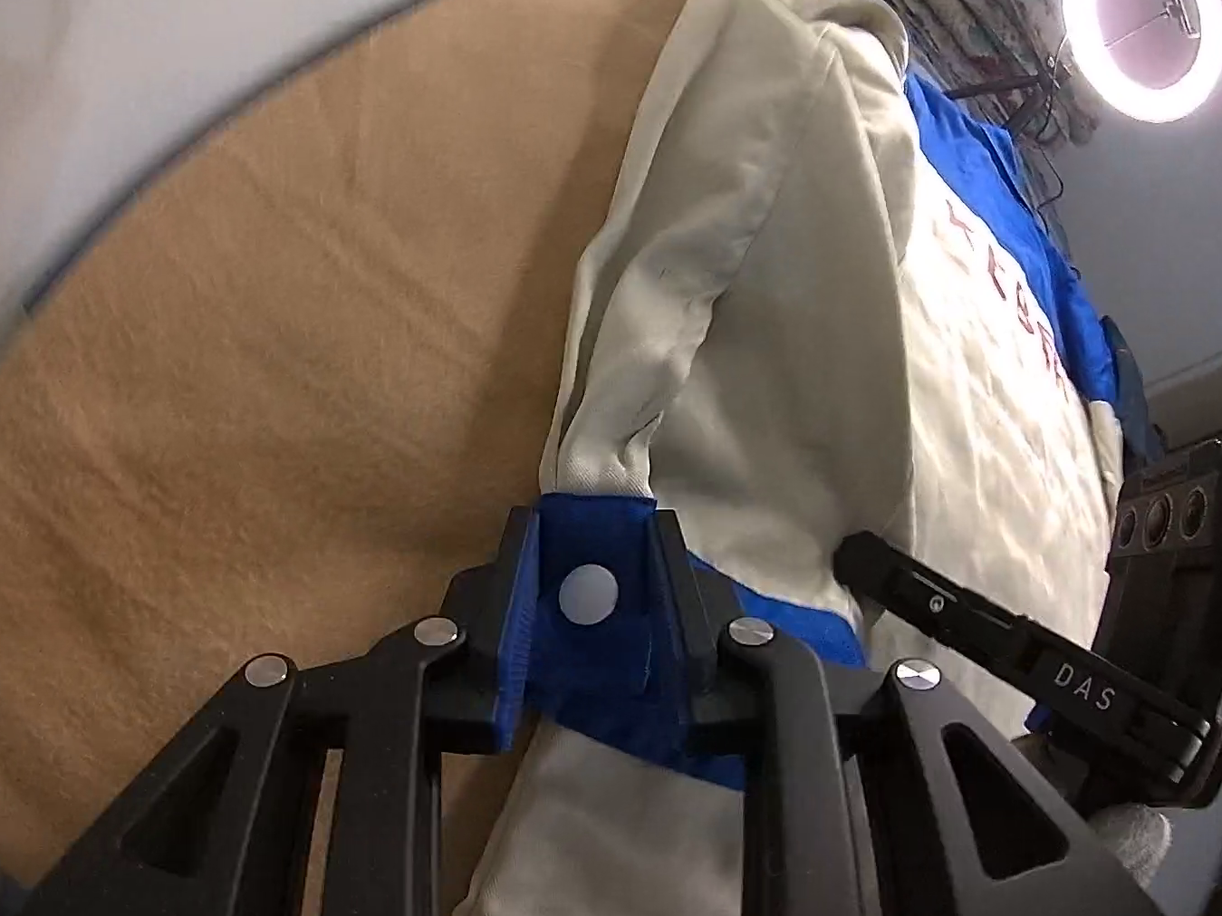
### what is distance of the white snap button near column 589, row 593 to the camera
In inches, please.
Approx. 4.4 inches

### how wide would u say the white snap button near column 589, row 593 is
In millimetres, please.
Approx. 13 millimetres

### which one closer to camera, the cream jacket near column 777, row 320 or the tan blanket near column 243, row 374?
The tan blanket

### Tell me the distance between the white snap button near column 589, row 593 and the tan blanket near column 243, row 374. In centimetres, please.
Approx. 8.8 centimetres

